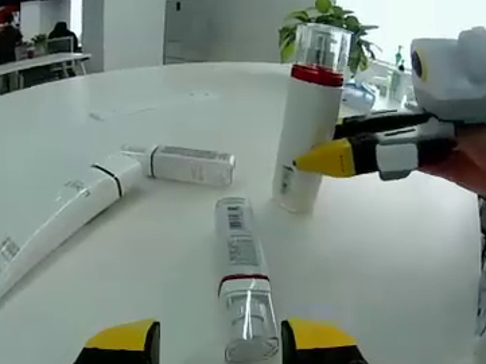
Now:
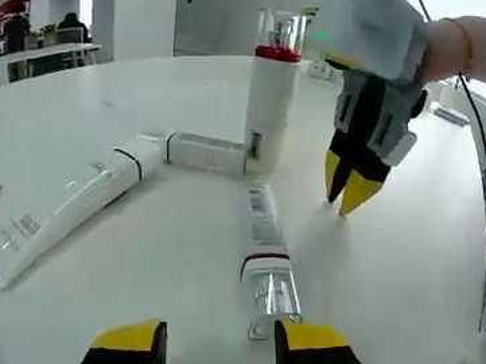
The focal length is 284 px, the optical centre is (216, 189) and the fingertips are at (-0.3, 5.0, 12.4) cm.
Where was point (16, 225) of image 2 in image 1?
out of view
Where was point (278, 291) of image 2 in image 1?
[254, 315]
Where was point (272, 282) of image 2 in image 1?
[249, 305]
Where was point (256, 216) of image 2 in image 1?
[234, 234]
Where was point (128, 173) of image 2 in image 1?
[107, 190]
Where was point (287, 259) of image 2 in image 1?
[266, 280]
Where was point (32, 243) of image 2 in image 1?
[14, 264]
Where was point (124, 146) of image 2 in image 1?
[103, 162]
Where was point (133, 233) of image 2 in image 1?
[113, 252]
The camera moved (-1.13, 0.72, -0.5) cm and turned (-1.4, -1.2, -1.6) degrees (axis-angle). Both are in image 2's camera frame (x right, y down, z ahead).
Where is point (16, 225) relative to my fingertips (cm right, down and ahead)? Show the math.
Match in image 1: out of view, so can't triangulate
Depth by eye ≈ 18.0 cm
Right of the camera ≈ -15.5 cm
Down from the camera ≈ 2.8 cm
From the fingertips = (right, down, depth) − fingertips = (-15.5, 2.8, 18.0) − (-0.3, 5.0, 12.4) = (-15.2, -2.2, 5.6) cm
Between the fingers? no
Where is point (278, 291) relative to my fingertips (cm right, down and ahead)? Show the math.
Match in image 1: (254, 315)
Lens distortion: significant, but it mostly cancels in the depth
With the camera's turn undone = (254, 315) rotated by (1.4, 1.2, 1.6) degrees = (256, 308)
Shift in x = 256 − 278 = -22 px
Pixels from centre = 256 − 216 = 40 px
Depth = (focal length × move right − pixels from centre × move ahead) ÷ shift = (284 × (-1.13) − 40 × (-0.5)) ÷ (-22) = (-320.92 − (-20)) ÷ (-22) = -300.92 ÷ (-22) = 13.7 cm
Right of the camera ≈ 3.2 cm
Down from the camera ≈ 5.2 cm
From the fingertips = (right, down, depth) − fingertips = (3.2, 5.2, 13.7) − (-0.3, 5.0, 12.4) = (3.5, 0.2, 1.3) cm
Between the fingers? maybe
